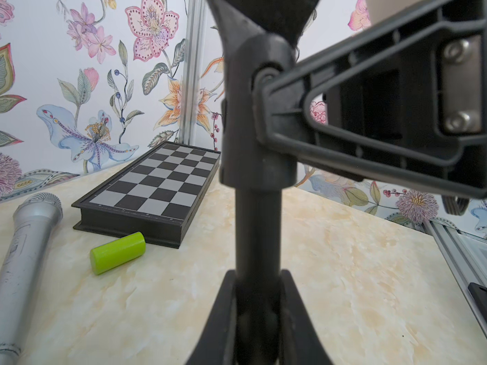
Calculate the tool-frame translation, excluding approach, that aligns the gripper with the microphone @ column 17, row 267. Left: 25.0 centimeters, down: 11.9 centimeters.
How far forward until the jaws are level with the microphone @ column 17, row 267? 10.1 centimeters.
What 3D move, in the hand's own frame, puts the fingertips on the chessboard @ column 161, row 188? Left: 17.5 centimeters, down: 15.2 centimeters, forward: 28.2 centimeters.
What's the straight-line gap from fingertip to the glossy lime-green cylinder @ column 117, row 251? 27.2 centimeters.
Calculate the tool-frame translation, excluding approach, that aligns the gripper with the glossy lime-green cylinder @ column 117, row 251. Left: 17.7 centimeters, down: 14.6 centimeters.
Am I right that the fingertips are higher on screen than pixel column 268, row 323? Yes.
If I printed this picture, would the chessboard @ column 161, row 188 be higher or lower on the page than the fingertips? Higher.
